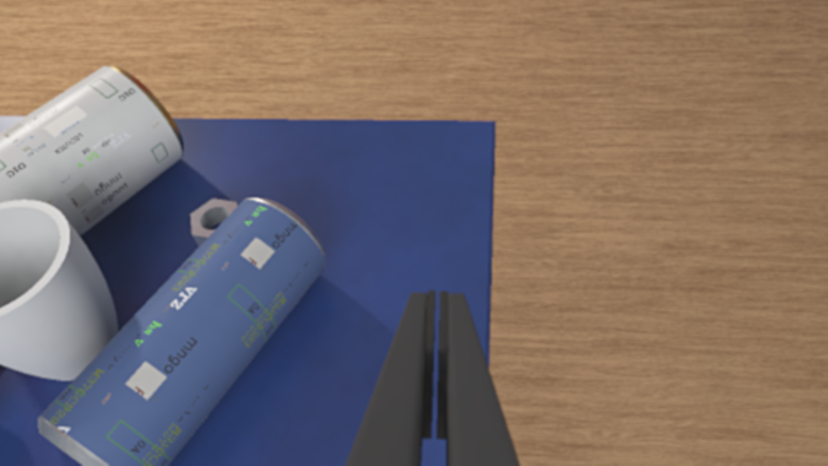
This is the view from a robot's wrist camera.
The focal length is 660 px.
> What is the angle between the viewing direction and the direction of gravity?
37 deg
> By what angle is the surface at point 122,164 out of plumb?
12 deg
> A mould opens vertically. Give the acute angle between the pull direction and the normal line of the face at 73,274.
89 deg
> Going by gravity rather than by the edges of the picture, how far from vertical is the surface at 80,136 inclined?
54 deg
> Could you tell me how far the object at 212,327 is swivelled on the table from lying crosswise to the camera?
59 deg
